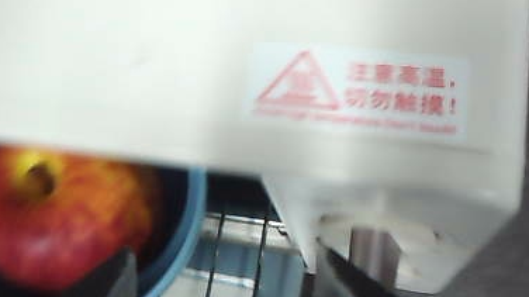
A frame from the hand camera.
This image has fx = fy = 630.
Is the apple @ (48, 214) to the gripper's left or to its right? left
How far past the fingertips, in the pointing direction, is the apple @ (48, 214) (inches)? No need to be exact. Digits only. 4
